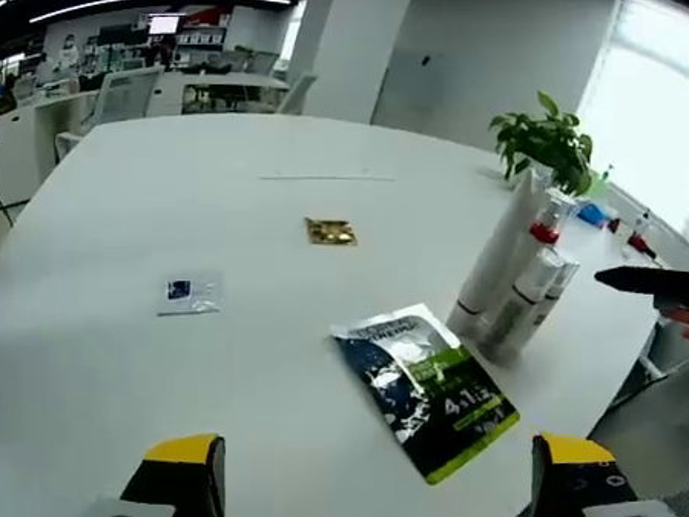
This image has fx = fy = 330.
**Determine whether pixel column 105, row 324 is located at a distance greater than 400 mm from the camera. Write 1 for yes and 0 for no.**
0

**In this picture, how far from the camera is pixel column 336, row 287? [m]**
I'd say 0.342 m.

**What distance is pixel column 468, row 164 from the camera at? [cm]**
Somewhere near 107.1 cm.

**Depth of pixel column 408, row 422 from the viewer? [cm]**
The depth is 21.9 cm.

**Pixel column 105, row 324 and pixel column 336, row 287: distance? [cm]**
Best guess: 24.0 cm.

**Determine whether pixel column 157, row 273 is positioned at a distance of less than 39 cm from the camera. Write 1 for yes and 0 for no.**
1

